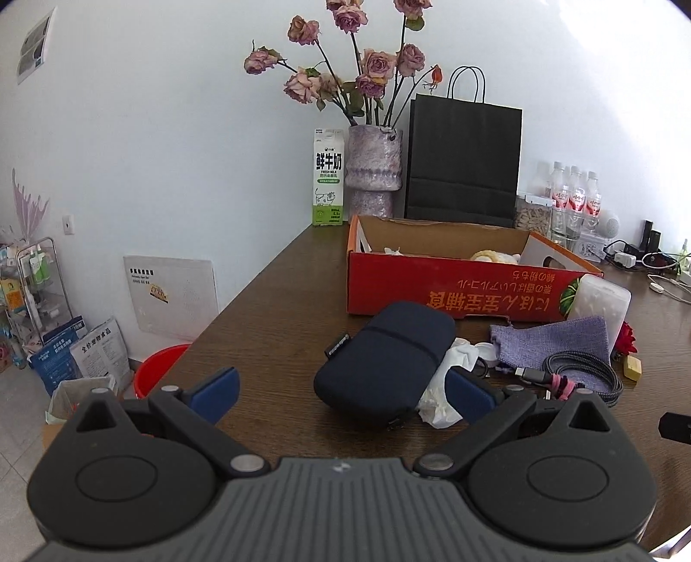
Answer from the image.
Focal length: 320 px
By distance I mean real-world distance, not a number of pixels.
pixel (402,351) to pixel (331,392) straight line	6.2 centimeters
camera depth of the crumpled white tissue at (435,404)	20.6 centimeters
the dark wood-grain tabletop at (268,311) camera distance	36.7 centimeters
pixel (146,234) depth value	97.9 centimeters
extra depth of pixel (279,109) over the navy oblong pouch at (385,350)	53.4 centimeters
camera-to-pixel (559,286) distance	32.1 centimeters
